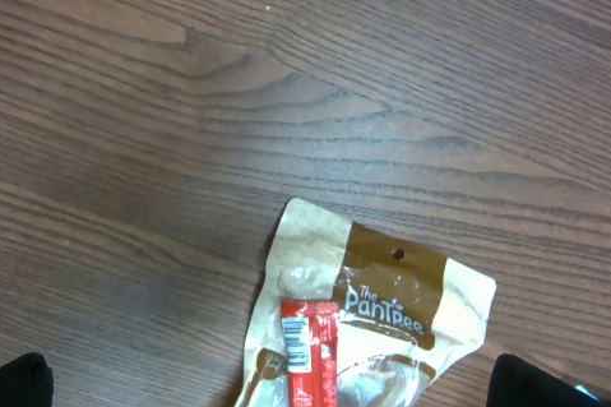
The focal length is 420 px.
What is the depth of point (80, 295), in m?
0.265
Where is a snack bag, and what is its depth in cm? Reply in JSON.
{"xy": [411, 297], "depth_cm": 25.7}
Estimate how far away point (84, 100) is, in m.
0.246
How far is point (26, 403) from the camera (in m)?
0.085
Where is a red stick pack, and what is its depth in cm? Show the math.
Pixel: (309, 317)
Edge pixels: (288, 379), (336, 379)
Apparent size = 336 − 288 = 48 px
Actual size ≈ 2.8 cm
Distance from the camera = focal length × actual size / apparent size = 420 × 2.8 / 48 = 24.5 cm
